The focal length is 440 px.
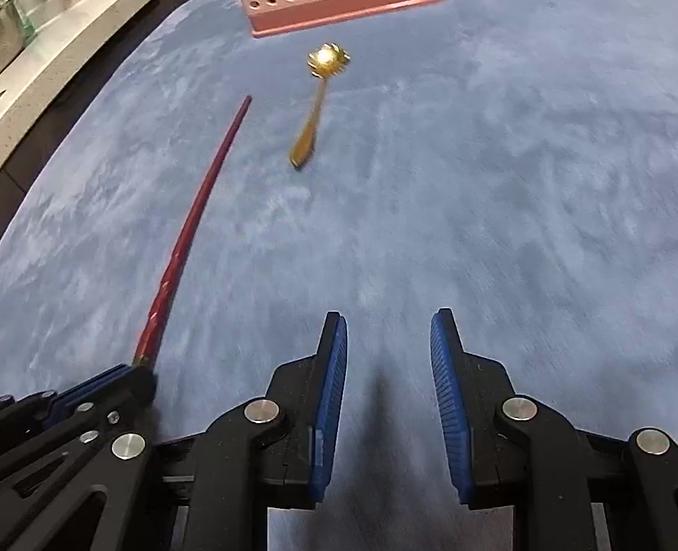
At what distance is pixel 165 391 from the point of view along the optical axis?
0.647 feet

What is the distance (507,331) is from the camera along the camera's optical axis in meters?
0.160

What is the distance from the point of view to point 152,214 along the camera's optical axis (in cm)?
27.1

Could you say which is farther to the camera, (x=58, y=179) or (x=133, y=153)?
(x=58, y=179)

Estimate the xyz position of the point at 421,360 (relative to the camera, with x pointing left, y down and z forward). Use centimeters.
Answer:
(-3.1, 3.3, 16.7)

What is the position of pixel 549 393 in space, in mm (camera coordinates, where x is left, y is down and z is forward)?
(-74, 44, 143)

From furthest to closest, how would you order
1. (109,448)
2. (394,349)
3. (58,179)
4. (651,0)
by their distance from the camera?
1. (58,179)
2. (651,0)
3. (394,349)
4. (109,448)

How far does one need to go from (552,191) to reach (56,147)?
564mm

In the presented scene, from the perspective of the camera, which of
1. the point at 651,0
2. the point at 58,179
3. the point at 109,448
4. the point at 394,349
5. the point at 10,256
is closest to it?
the point at 109,448

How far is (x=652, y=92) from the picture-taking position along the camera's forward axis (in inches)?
7.56

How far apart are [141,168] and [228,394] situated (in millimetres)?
205

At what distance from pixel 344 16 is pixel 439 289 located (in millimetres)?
275

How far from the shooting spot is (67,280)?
268mm

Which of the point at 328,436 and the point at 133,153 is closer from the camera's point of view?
the point at 328,436

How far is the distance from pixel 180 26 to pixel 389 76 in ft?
1.173

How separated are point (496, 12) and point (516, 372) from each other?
10.73 inches

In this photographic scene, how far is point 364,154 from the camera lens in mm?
236

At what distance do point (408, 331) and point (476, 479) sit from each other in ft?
0.356

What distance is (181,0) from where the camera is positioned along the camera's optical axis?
0.661 meters

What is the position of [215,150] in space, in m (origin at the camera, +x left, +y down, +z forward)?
(0.085, -0.082, 0.284)

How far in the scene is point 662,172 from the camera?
16.7cm

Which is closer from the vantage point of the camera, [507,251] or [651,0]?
[507,251]

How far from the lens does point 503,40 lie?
10.04 inches
